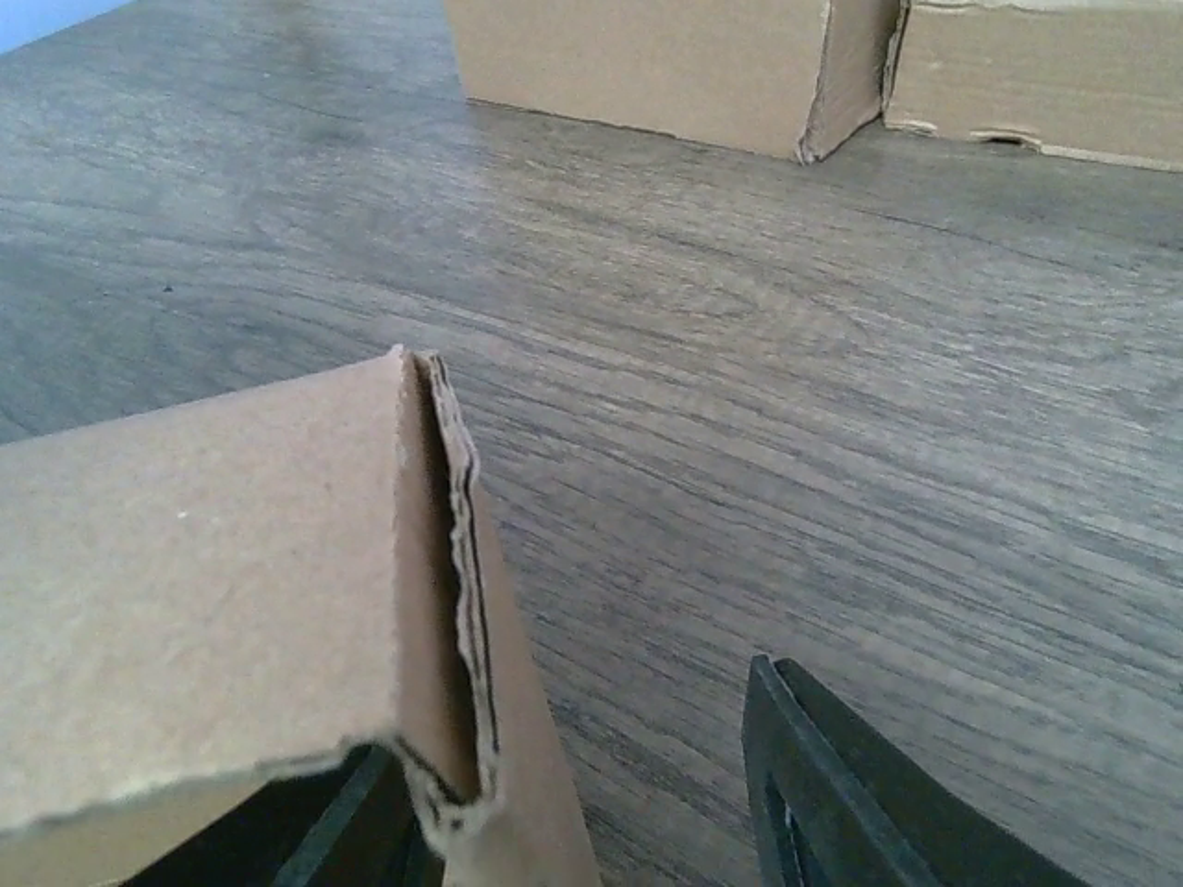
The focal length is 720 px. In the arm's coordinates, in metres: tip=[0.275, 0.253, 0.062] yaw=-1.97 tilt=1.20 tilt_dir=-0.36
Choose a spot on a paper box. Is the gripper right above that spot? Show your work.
Paper box: pixel (1069, 78)
Going straight down, the gripper lands at: (628, 823)
Offset right in the image ≈ 0.164 m
Offset up in the image ≈ 0.229 m
Image right, in the arm's axes = (cos(yaw), sin(yaw)) = (cos(-1.97), sin(-1.97)) = (-0.389, -0.921)
Image up, in the arm's axes = (-sin(yaw), cos(yaw)) = (0.921, -0.389)
Move = offset right × image right + offset up × image up = 0.164 × (-0.389, -0.921) + 0.229 × (0.921, -0.389) = (0.147, -0.240) m
New position = tip + move = (0.275, 0.253) + (0.147, -0.240) = (0.422, 0.013) m
Distance to move = √(0.147² + (-0.240)²) = 0.281 m
Lined up (within 0.02 m)? 0.281 ≥ 0.02, so no
